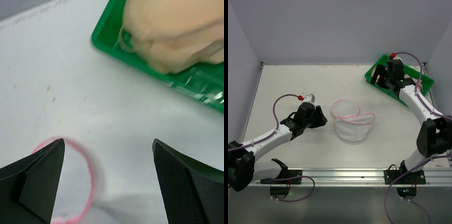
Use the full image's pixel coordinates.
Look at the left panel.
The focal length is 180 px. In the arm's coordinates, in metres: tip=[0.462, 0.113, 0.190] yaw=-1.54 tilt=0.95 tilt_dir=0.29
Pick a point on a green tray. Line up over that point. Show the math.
Green tray: at (210, 84)
Going straight down, the gripper lands at: (143, 128)
Error right in the image ≈ 0.102 m
Error up in the image ≈ 0.068 m
Image right, in the arm's axes = (cos(yaw), sin(yaw)) = (cos(-1.54), sin(-1.54)) = (0.031, -1.000)
Image up, in the arm's axes = (-sin(yaw), cos(yaw)) = (1.000, 0.031)
Move = error right · image right + error up · image up = 0.102 · (0.031, -1.000) + 0.068 · (1.000, 0.031) = (0.071, -0.100) m
New position = tip + move = (0.462, 0.113) + (0.071, -0.100) = (0.533, 0.013) m
Distance to move = √(0.071² + (-0.100)²) = 0.123 m
Lined up already (within 0.02 m)? 0.123 ≥ 0.02, so no
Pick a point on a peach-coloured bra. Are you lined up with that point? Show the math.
Peach-coloured bra: at (180, 28)
Going straight down, the gripper lands at: (143, 128)
Error right in the image ≈ 0.059 m
Error up in the image ≈ 0.136 m
Image right, in the arm's axes = (cos(yaw), sin(yaw)) = (cos(-1.54), sin(-1.54)) = (0.031, -1.000)
Image up, in the arm's axes = (-sin(yaw), cos(yaw)) = (1.000, 0.031)
Move = error right · image right + error up · image up = 0.059 · (0.031, -1.000) + 0.136 · (1.000, 0.031) = (0.138, -0.055) m
New position = tip + move = (0.462, 0.113) + (0.138, -0.055) = (0.600, 0.058) m
Distance to move = √(0.138² + (-0.055)²) = 0.149 m
Lined up (within 0.02 m)? 0.149 ≥ 0.02, so no
